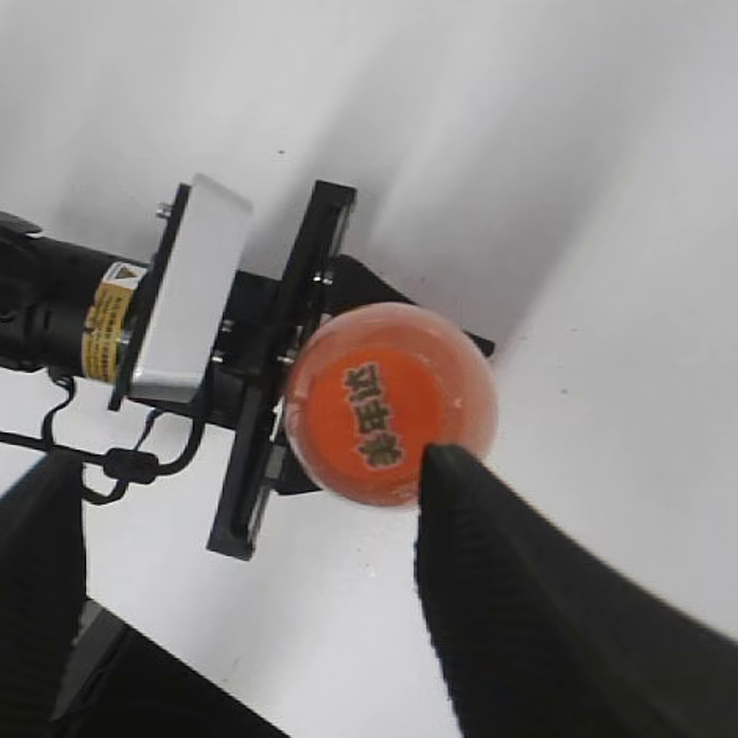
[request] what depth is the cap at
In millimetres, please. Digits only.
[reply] 161
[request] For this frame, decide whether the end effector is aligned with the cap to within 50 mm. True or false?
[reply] True.
